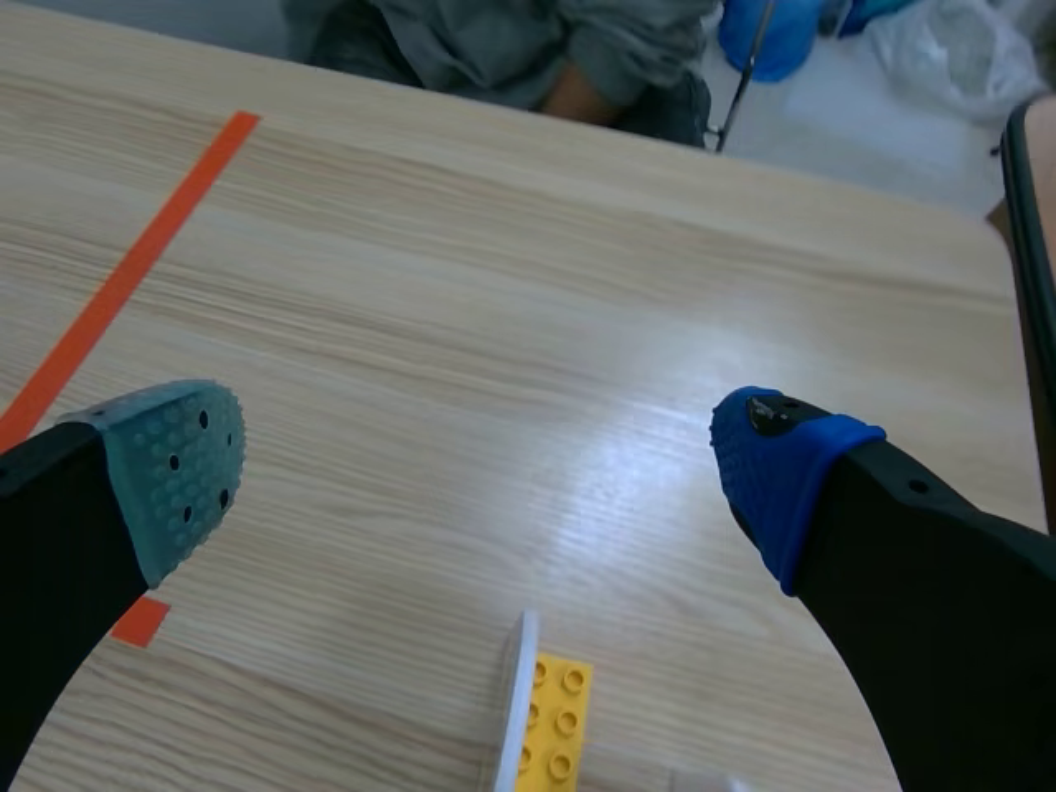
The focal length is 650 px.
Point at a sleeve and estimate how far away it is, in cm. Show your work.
Location: (629, 45)
Edge pixels: (568, 53), (698, 53)
Size in the image = 698 − 568 = 130 px
True size ≈ 13.6 cm
Distance = focal length × true size ÷ size in the image = 650 × 13.6 ÷ 130 = 68.0 cm
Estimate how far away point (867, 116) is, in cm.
155.6
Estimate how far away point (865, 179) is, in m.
1.46
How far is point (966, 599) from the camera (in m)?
0.07
